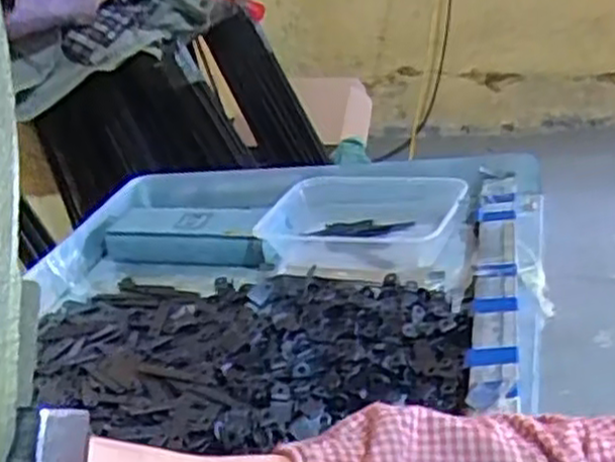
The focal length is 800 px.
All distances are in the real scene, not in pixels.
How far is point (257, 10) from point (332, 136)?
0.734 meters

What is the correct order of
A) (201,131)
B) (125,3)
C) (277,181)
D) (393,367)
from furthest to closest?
(201,131) > (125,3) > (277,181) > (393,367)

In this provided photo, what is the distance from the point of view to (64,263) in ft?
2.266

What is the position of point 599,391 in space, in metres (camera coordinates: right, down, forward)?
(0.637, 0.351, 1.679)

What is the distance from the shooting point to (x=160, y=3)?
1.503m

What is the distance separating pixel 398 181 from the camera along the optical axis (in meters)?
0.709

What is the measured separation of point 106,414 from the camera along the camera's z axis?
499 mm

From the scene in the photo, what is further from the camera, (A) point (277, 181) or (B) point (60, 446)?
(A) point (277, 181)

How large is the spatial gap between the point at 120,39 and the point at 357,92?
86.7 cm

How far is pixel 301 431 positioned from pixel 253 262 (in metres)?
0.240

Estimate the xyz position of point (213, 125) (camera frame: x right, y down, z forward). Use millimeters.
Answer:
(-197, -222, 1722)

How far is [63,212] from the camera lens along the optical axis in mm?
1813

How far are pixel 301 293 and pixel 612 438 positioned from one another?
12.31 inches

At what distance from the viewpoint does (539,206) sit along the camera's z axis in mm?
683

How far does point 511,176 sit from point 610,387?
116.4 centimetres

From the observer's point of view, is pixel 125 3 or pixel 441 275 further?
pixel 125 3

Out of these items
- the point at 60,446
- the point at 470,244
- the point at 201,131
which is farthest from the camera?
the point at 201,131

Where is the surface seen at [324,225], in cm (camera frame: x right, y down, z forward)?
(1.6, -0.4, 72.0)

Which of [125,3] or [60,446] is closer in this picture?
[60,446]

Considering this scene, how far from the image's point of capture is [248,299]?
0.621 metres

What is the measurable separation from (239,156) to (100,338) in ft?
4.184

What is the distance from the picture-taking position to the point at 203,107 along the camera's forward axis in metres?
1.673

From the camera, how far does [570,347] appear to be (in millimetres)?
1752
